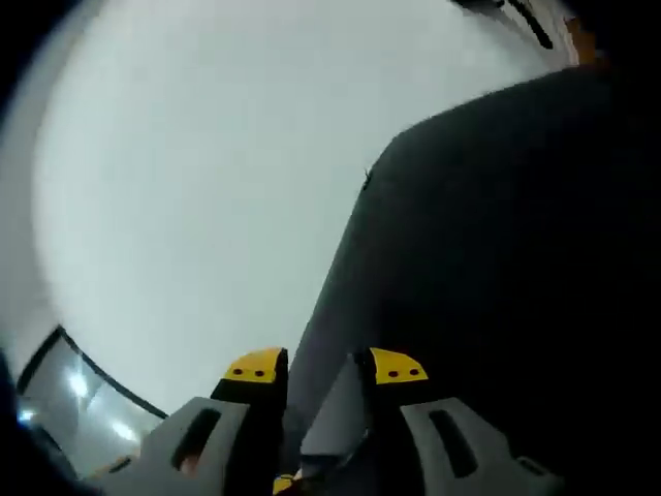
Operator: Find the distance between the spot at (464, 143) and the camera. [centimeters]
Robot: 10.5cm, roughly.
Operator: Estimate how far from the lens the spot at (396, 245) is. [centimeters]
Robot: Roughly 15.8cm.
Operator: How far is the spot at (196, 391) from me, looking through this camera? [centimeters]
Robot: The spot at (196, 391) sits about 51.6cm away.
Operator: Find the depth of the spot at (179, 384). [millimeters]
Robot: 507mm.
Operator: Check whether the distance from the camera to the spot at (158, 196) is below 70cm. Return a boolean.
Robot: true
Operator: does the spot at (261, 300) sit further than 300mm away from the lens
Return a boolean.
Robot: true
